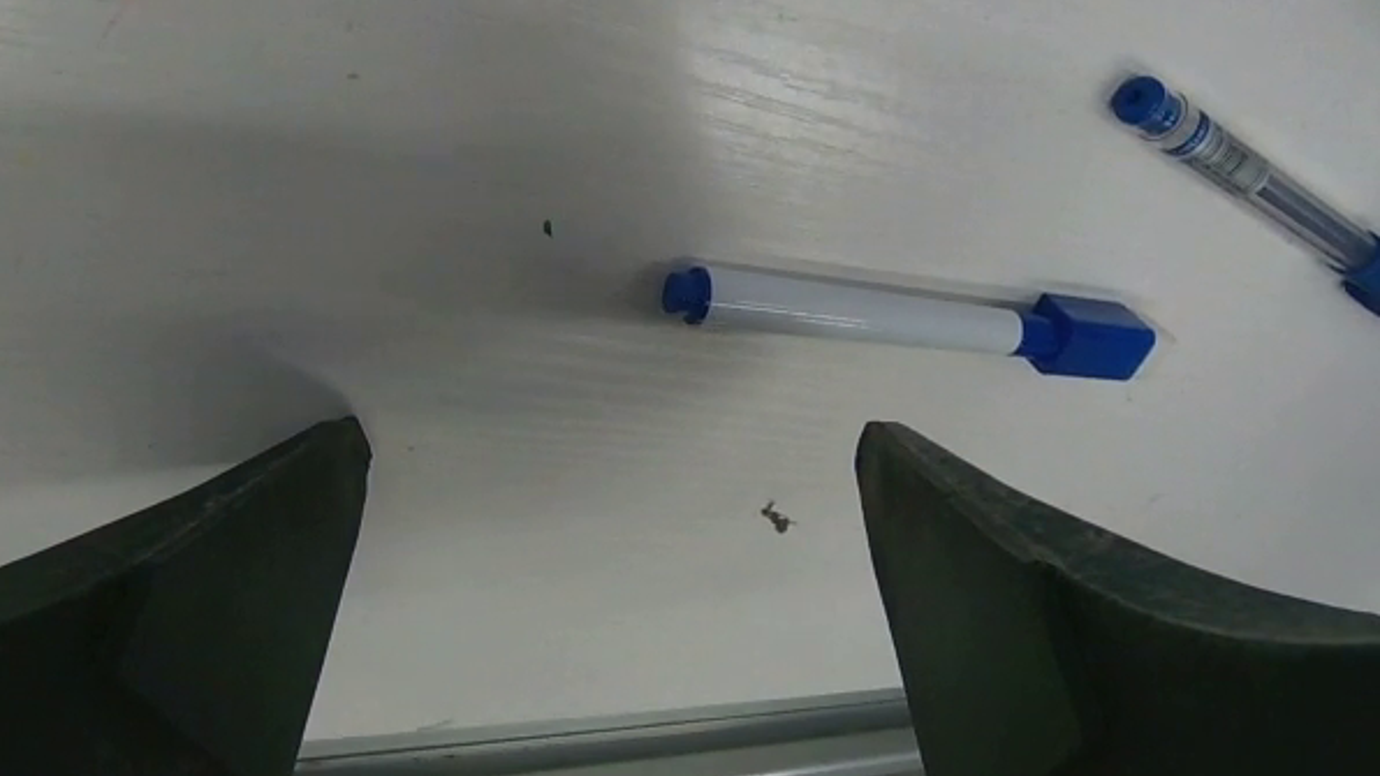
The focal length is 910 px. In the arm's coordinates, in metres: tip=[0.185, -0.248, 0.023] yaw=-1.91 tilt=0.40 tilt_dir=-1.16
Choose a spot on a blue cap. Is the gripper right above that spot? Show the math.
Blue cap: pixel (1089, 339)
Where the gripper would land: (590, 391)
Error right in the picture ≈ 0.099 m
Error up in the picture ≈ -0.003 m
Picture right, in the arm's axes = (cos(yaw), sin(yaw)) = (cos(-1.91), sin(-1.91)) = (-0.333, -0.943)
Picture up, in the arm's axes = (-sin(yaw), cos(yaw)) = (0.943, -0.333)
Move = error right * picture right + error up * picture up = 0.099 * (-0.333, -0.943) + (-0.003) * (0.943, -0.333) = (-0.036, -0.092) m
Goal = tip + move = (0.185, -0.248) + (-0.036, -0.092) = (0.149, -0.340) m
Distance to move = sqrt((-0.036)^2 + (-0.092)^2) = 0.099 m
Lined up (within 0.02 m)? 0.099 >= 0.02, so no
